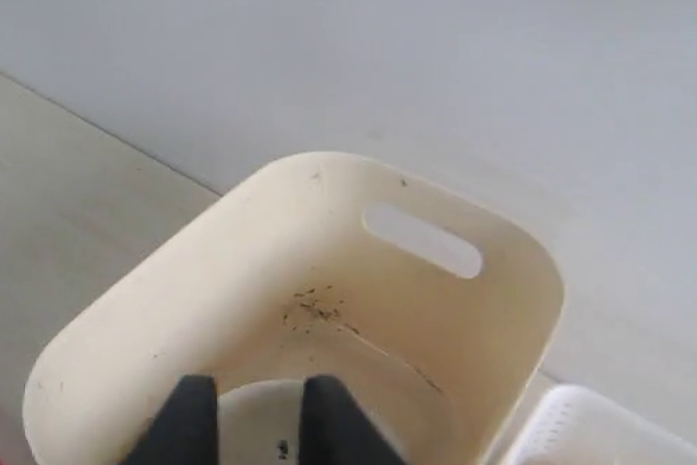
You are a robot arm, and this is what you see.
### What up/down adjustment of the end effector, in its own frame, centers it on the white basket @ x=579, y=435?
15.3 cm down

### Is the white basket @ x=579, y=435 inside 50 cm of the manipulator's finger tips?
yes

